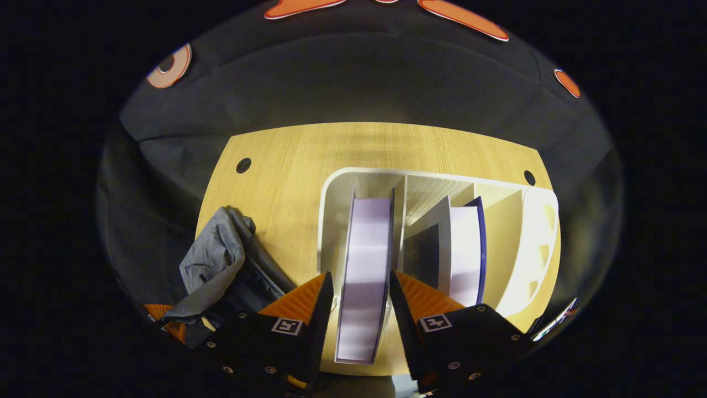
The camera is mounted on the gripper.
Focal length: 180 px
**camera to the spot at pixel [262, 115] distance pls
No need to be exact.**
Roughly 0.37 m from the viewpoint.

**camera to the spot at pixel [344, 334] distance pls
No need to be exact.**
Roughly 0.10 m from the viewpoint.

**camera to the spot at pixel [443, 190] distance pls
No need to be exact.**
Roughly 0.19 m from the viewpoint.

**camera to the spot at pixel [389, 150] distance pls
No need to be exact.**
Roughly 0.38 m from the viewpoint.

**camera to the spot at pixel [287, 77] distance pls
No need to be exact.**
Roughly 0.24 m from the viewpoint.

**camera to the spot at pixel [355, 125] distance pls
No need to be exact.**
Roughly 0.42 m from the viewpoint.

